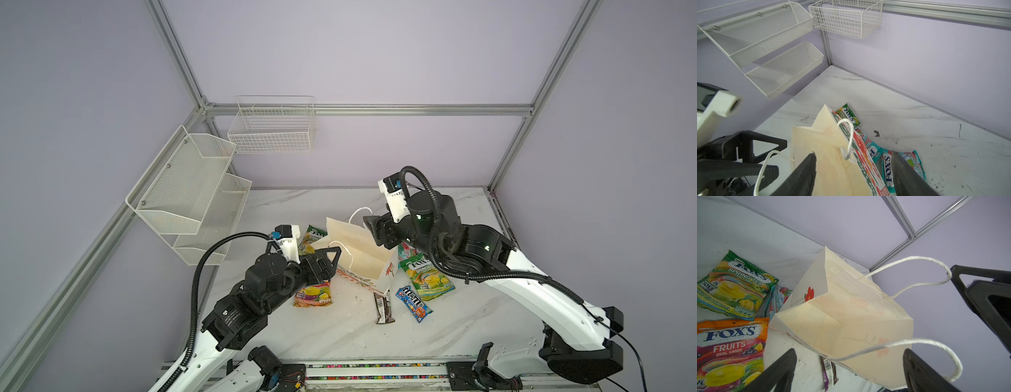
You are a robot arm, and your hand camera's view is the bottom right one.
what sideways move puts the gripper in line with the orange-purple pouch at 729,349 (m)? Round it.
0.24 meters to the left.
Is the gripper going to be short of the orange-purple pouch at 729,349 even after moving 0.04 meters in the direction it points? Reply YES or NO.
YES.
